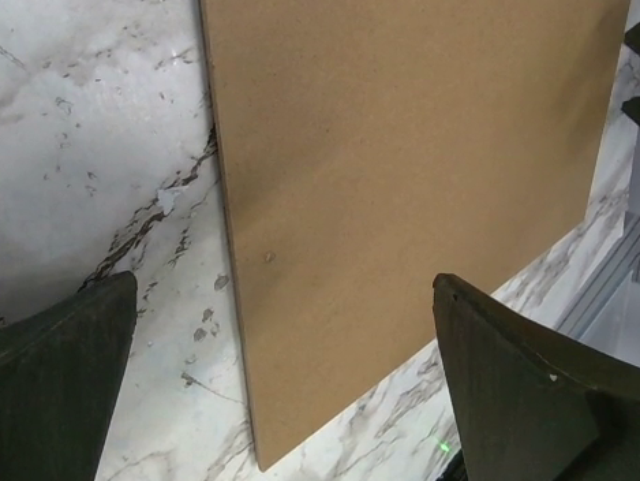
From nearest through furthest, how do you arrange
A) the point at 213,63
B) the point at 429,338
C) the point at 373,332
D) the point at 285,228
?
the point at 213,63 < the point at 285,228 < the point at 373,332 < the point at 429,338

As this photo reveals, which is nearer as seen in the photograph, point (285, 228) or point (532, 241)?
point (285, 228)

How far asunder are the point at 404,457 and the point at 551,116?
219 millimetres

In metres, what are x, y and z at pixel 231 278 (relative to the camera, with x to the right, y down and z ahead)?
(-0.030, 0.012, 0.179)

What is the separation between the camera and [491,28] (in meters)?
0.23

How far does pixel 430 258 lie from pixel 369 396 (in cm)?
7.7

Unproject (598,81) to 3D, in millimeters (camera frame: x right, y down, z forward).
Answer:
(174, -100, 333)

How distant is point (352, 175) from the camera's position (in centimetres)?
19.8

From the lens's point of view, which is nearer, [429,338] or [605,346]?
[429,338]

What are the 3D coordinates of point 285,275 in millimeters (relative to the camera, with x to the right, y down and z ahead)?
(-12, 12, 193)

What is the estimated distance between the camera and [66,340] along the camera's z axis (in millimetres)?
105

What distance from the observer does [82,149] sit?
129 mm

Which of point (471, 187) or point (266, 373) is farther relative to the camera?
point (471, 187)

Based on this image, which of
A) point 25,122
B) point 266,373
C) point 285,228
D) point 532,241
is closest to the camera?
point 25,122

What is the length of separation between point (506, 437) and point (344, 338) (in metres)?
0.14

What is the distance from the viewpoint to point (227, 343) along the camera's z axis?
18.9 centimetres

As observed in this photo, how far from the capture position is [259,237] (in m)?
0.18

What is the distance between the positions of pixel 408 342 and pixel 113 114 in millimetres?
191

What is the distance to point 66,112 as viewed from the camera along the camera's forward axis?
0.405 feet

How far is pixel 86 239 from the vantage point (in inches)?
5.45

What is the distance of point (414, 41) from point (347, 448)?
198 mm

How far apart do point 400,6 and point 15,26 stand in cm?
12.4

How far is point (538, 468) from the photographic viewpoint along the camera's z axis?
8.5cm
